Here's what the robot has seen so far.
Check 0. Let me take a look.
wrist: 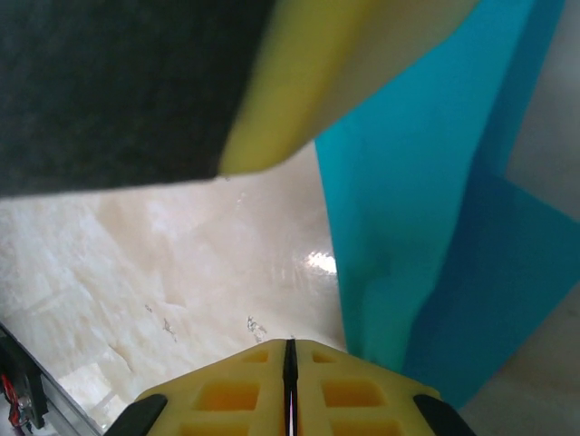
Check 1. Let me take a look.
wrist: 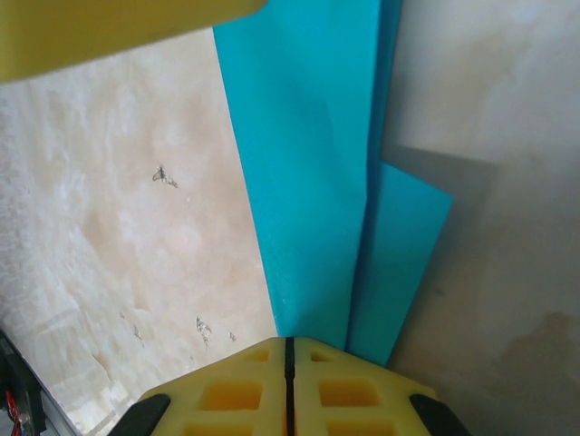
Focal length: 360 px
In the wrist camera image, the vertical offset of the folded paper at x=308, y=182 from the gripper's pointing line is 5 centimetres up.
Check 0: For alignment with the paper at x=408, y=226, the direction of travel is right.
